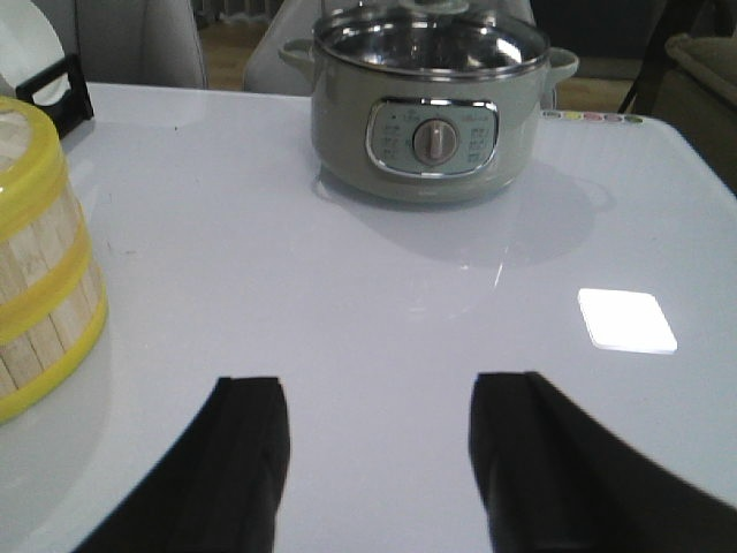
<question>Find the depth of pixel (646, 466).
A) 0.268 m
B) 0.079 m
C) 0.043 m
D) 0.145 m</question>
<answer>B</answer>
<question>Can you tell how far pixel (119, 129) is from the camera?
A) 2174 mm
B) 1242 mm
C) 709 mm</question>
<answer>C</answer>
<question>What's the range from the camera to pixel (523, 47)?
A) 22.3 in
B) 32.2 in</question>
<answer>A</answer>
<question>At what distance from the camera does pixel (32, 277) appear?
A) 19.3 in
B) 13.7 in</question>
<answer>B</answer>
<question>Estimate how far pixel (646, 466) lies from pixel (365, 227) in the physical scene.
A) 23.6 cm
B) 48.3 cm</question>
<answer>B</answer>
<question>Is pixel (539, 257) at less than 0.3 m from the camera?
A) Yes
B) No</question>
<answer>B</answer>
